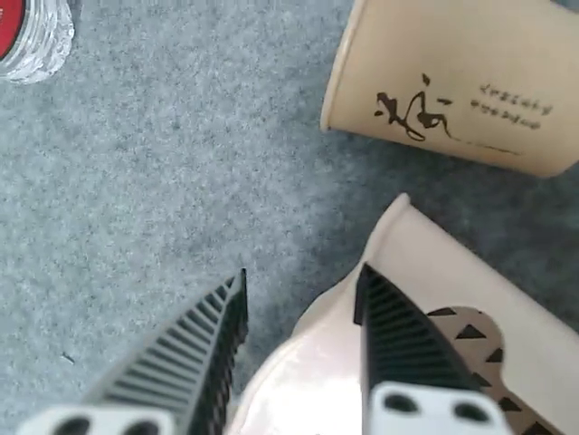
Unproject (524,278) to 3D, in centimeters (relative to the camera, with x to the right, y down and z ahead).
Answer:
(10.9, 2.9, 18.5)

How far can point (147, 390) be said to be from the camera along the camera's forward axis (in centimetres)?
8.3

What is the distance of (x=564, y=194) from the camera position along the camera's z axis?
178 mm

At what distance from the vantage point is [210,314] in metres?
0.108

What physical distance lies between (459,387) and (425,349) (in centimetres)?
1.2

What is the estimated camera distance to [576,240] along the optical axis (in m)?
0.179

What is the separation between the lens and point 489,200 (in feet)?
0.600

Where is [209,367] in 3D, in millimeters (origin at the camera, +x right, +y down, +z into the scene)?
(-15, 34, 91)

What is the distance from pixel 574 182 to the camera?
0.177 metres

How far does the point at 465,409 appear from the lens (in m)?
0.075

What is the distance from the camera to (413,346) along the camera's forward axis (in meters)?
0.094

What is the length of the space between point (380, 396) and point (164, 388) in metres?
0.043

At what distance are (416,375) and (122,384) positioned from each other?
0.060 meters

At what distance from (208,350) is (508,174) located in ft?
0.501

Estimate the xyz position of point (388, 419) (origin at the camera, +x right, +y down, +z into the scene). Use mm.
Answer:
(19, 35, 71)

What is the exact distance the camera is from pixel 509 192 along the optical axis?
18.1 centimetres

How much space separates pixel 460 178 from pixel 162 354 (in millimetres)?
148
